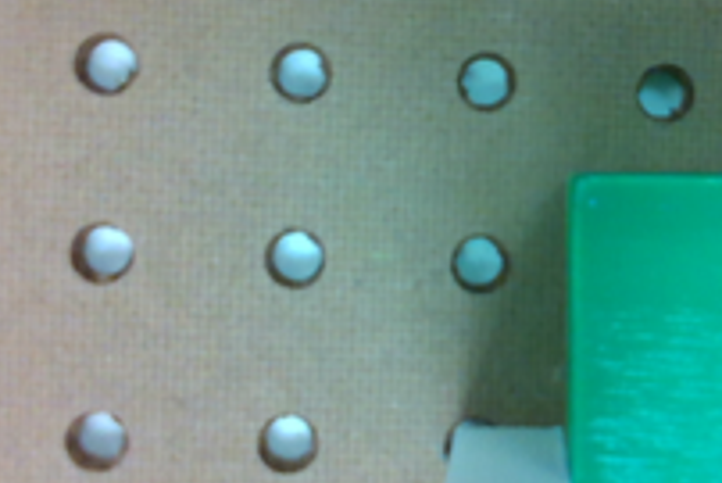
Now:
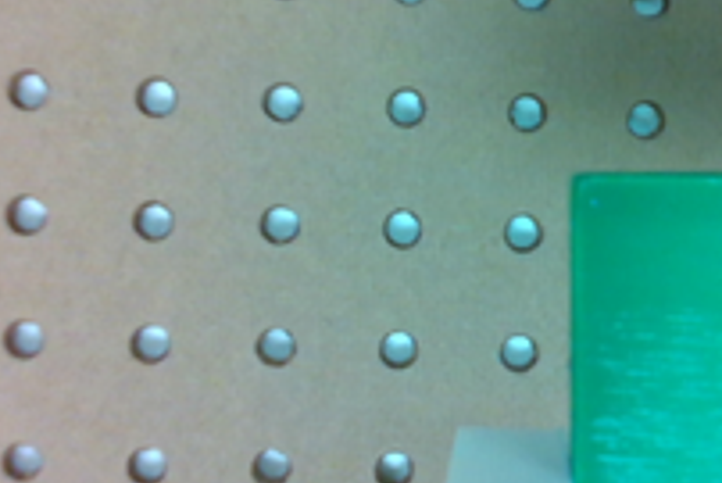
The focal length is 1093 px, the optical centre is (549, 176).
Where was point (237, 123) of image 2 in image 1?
[35, 96]
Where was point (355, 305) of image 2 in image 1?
[222, 376]
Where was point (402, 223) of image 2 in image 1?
[295, 249]
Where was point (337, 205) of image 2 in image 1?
[194, 223]
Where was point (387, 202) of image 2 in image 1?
[272, 217]
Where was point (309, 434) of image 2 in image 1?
out of view
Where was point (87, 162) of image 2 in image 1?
out of view
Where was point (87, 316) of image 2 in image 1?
out of view
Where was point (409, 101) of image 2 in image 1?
[305, 64]
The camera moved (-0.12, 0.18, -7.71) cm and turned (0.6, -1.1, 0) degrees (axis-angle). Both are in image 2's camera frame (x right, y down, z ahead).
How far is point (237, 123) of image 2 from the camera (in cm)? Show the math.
In image 1: (35, 96)
Lens distortion: small
Without the rotation = (35, 96) rotated by (-0.6, 1.1, 0) degrees = (61, 108)
Parallax in x = 61 - 237 = -176 px
Pixels from centre = 61 - 549 = -488 px
Depth = (focal length · move right - pixels from centre · move ahead) / parallax = (1093 · (-0.12) - (-488) · (-7.71)) / (-176) = (-131.16 - 3762.48) / (-176) = -3893.64 / (-176) = 22.1 cm
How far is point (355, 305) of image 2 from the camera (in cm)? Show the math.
In image 1: (222, 376)
Lens distortion: small
Without the rotation = (222, 376) rotated by (-0.6, 1.1, 0) degrees = (244, 387)
Parallax in x = 244 - 355 = -111 px
Pixels from centre = 244 - 549 = -305 px
Depth = (focal length · move right - pixels from centre · move ahead) / parallax = (1093 · (-0.12) - (-305) · (-7.71)) / (-111) = (-131.16 - 2351.55) / (-111) = -2482.71 / (-111) = 22.4 cm
